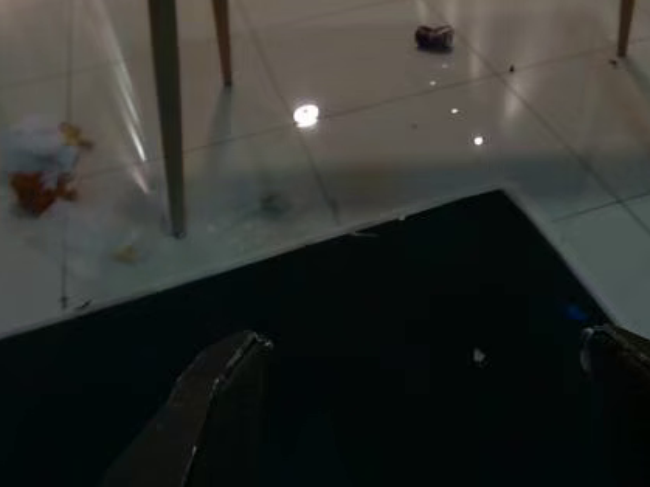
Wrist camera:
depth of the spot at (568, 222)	119.0 centimeters
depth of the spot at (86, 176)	147.5 centimeters
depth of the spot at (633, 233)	114.8 centimeters
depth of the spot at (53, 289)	123.3 centimeters
